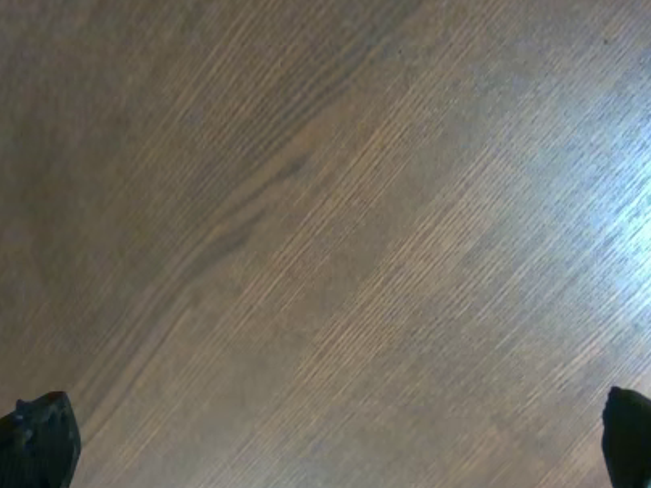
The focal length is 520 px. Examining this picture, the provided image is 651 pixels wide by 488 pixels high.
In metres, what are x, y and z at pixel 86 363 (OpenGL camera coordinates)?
(-0.138, -0.069, -0.302)

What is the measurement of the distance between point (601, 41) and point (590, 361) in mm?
167

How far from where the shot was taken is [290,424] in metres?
0.302

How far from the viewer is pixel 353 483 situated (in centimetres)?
30.7

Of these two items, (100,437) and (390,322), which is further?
(100,437)

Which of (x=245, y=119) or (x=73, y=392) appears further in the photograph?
(x=73, y=392)

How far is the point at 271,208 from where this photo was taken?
279mm

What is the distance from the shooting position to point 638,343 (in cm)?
28.1

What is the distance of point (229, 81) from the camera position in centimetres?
26.8

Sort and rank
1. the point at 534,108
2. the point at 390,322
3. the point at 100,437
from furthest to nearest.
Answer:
1. the point at 100,437
2. the point at 390,322
3. the point at 534,108

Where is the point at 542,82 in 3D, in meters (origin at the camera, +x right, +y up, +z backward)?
(0.108, 0.081, -0.258)

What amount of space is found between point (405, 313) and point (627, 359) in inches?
4.85

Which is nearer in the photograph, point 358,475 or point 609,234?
point 609,234

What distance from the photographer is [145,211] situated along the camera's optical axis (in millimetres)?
283

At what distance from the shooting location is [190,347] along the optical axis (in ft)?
0.972

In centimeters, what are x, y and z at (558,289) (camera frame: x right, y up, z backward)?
(12.4, -2.4, -27.7)

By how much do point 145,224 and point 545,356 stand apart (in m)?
0.229

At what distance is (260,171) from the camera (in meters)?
0.275

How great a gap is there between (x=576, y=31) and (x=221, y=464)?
303mm

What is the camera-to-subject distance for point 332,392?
29.6cm

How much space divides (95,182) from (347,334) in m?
0.160

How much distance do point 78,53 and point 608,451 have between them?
28.7 centimetres

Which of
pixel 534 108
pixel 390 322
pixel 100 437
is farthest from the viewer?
pixel 100 437
